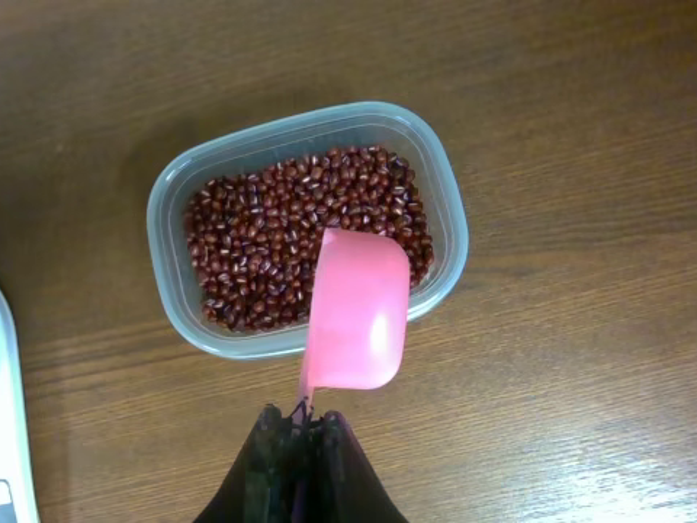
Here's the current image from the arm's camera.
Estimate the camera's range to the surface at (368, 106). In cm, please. 25.1 cm.
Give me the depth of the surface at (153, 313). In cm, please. 31.1 cm.
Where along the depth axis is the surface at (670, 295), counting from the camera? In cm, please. 31.1 cm.
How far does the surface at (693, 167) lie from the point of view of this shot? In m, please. 0.323 m.
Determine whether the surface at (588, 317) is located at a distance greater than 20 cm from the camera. Yes.
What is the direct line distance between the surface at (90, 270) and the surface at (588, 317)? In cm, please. 33.3 cm.
